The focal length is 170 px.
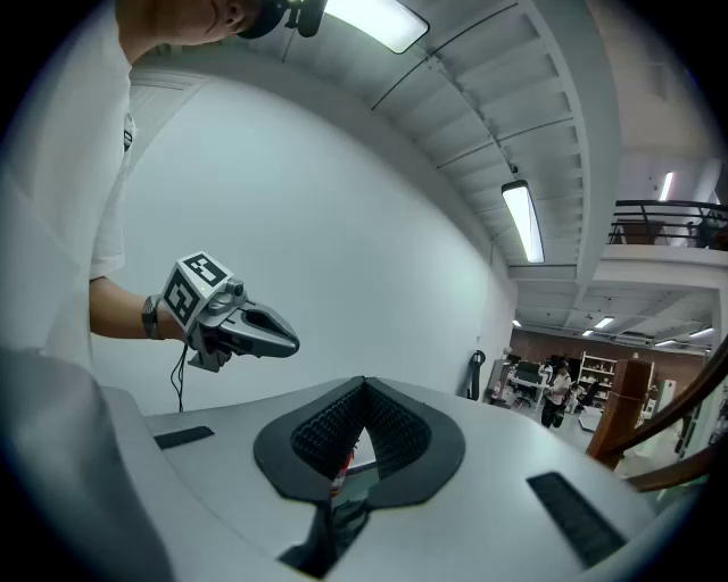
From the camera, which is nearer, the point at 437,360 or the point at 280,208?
the point at 280,208

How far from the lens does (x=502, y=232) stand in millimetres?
1704

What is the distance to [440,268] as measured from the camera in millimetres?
1260

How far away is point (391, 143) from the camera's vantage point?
3.140 feet

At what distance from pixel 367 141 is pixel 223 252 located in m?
1.008

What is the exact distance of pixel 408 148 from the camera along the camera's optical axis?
3.417 ft

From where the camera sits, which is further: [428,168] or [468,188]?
[468,188]

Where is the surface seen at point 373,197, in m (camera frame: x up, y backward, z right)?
(0.542, -0.904, 0.042)

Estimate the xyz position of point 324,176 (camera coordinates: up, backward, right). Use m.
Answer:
(0.572, -0.744, -0.205)

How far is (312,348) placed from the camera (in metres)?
0.771

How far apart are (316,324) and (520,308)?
5.777 m

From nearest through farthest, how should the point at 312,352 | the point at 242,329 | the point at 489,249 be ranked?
the point at 242,329 → the point at 312,352 → the point at 489,249

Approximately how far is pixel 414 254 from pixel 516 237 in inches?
66.44

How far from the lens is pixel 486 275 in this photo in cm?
178.1

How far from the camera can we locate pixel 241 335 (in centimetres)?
17.7

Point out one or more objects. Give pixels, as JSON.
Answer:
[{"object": "vacuum", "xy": [341, 464]}]

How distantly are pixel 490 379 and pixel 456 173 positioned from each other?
9.522 feet

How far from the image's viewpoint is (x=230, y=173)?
0.518m
